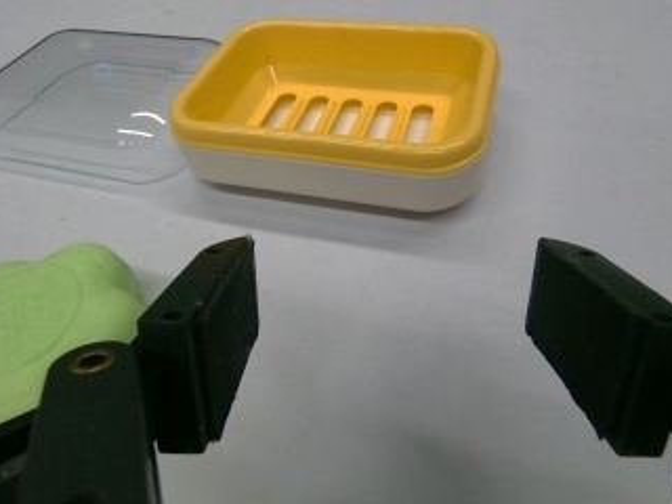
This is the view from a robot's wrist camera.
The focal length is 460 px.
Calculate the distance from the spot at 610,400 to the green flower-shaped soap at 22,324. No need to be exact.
15 centimetres
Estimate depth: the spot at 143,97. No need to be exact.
27 centimetres
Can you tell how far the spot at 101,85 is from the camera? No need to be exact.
28 centimetres
